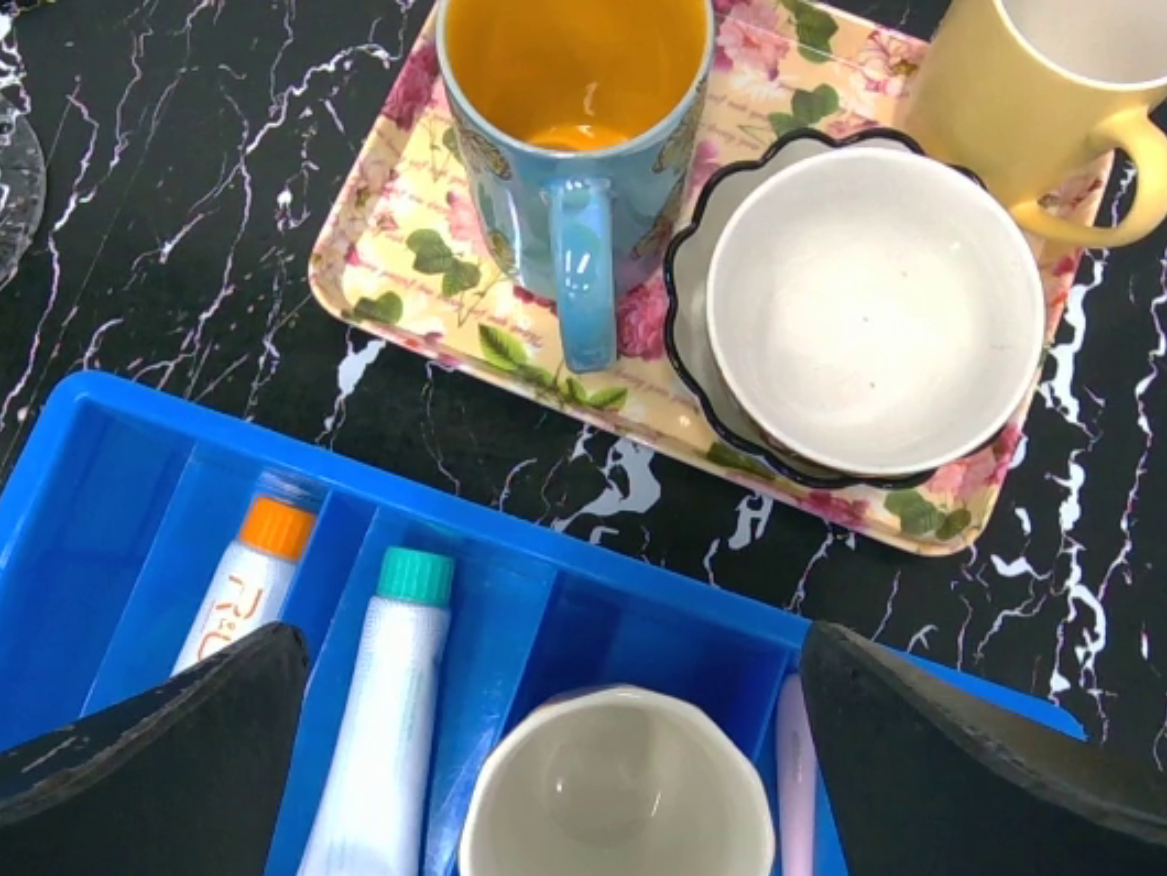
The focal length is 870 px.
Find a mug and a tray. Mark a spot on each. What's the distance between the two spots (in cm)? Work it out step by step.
Mug: at (1029, 86), depth ≈ 28.1 cm
Tray: at (800, 64), depth ≈ 38.2 cm
Offset in the image plane ≈ 7.9 cm
Depth offset = 38.2 − 28.1 = 10.1 cm
Straight-line distance = √(offset in the image plane² + depth offset²) = √(7.9² + 10.1²) = 12.8 cm
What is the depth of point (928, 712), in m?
0.101
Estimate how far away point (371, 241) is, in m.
0.372
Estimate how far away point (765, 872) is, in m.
0.221
